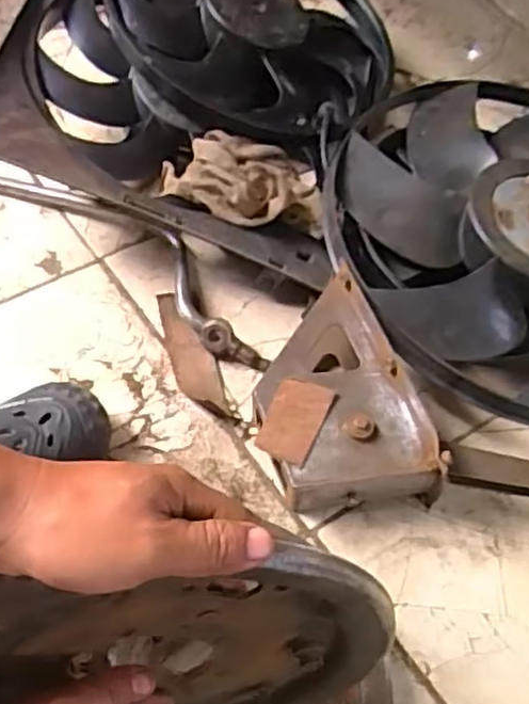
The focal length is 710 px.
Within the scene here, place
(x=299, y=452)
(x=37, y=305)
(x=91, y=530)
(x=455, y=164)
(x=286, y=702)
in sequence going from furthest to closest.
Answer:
(x=455, y=164) → (x=37, y=305) → (x=299, y=452) → (x=286, y=702) → (x=91, y=530)

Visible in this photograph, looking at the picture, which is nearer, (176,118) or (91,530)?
(91,530)

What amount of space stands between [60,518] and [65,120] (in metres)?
0.649

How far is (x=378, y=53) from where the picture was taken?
981 millimetres

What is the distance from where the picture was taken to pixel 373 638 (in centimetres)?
40.0

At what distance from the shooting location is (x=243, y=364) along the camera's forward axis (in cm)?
75.8

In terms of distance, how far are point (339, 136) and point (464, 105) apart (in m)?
0.138

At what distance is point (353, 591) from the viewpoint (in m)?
0.350

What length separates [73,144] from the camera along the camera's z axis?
2.556ft

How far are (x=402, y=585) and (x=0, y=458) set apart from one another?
46.8 cm

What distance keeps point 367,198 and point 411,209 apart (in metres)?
0.048

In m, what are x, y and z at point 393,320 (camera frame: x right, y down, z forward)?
(0.121, -0.024, 0.721)

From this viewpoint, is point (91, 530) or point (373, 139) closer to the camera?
point (91, 530)

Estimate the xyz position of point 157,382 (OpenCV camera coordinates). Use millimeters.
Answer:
(-115, 36, 739)

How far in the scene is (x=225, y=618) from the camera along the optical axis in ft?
1.227

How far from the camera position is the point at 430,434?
2.109 ft

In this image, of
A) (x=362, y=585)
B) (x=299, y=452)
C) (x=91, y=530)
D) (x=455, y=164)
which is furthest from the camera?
(x=455, y=164)

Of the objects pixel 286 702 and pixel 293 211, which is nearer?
pixel 286 702

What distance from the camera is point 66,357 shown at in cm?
73.7

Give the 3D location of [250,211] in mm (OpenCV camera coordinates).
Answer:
(-20, -142, 788)

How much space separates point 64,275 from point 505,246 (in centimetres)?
46.4

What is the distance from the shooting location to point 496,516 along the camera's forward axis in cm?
69.8

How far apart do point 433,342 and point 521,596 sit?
0.254 meters
